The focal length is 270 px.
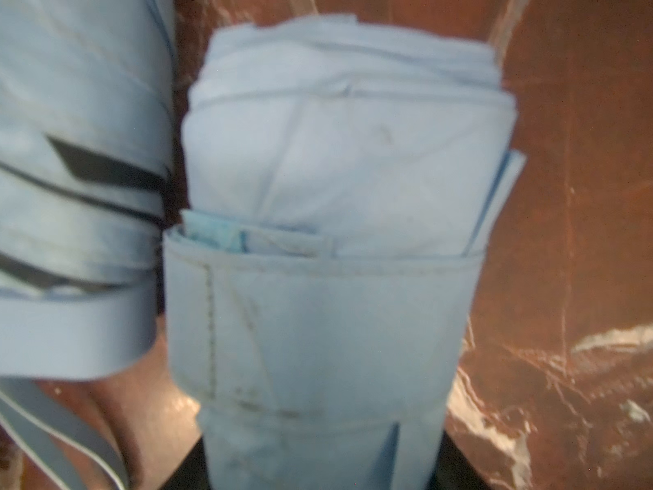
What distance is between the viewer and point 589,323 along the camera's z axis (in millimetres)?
111

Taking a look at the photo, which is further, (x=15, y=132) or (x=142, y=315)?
(x=142, y=315)

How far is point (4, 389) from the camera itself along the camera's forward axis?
8.1cm

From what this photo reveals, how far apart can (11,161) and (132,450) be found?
0.343ft

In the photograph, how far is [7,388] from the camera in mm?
82

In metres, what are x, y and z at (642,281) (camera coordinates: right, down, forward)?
(0.122, 0.013, 0.109)

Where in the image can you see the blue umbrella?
[331, 170]

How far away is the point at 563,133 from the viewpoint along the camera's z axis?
0.095 meters

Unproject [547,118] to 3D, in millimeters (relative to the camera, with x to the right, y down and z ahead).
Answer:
(74, -40, 93)

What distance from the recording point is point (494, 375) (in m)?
0.112

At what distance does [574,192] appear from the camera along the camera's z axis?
99 mm

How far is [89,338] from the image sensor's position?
0.070 meters

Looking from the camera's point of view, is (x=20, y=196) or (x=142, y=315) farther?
(x=142, y=315)

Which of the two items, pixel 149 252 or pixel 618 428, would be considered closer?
pixel 149 252

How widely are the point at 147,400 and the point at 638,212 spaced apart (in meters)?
0.192

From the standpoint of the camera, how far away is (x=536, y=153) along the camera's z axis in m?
0.095

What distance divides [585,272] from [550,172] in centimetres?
4.0
